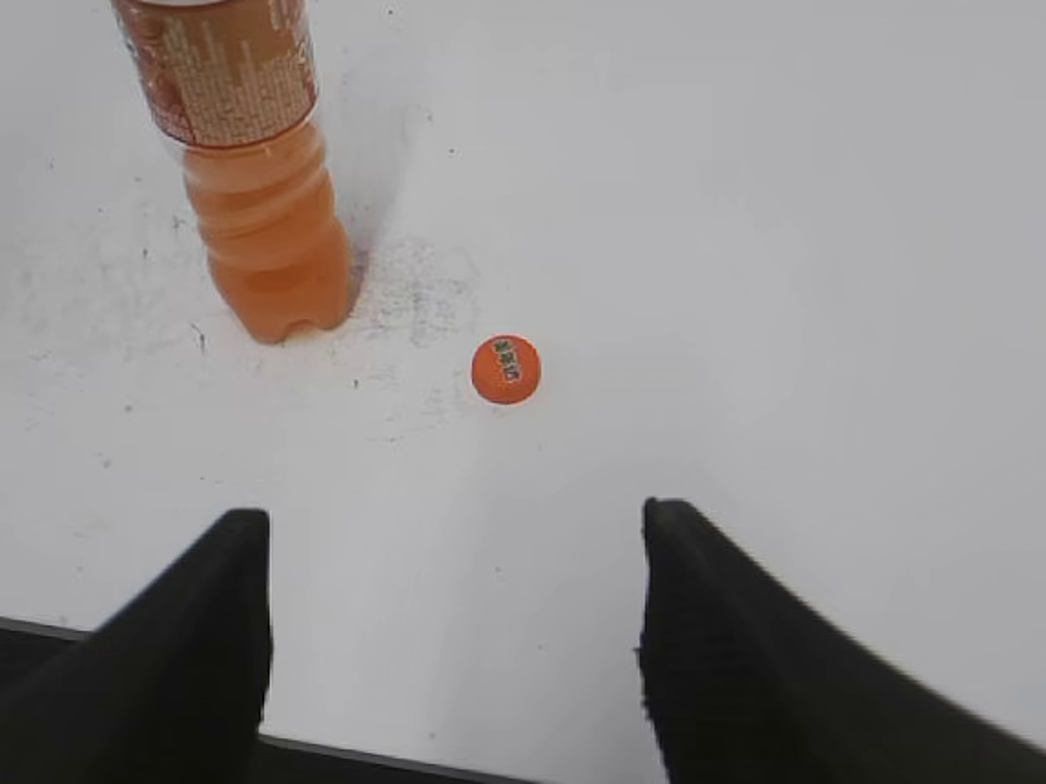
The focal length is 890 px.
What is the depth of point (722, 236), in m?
0.43
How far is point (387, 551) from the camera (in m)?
0.34
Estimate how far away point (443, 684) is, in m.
0.31
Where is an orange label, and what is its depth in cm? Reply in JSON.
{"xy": [226, 66], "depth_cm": 27.2}
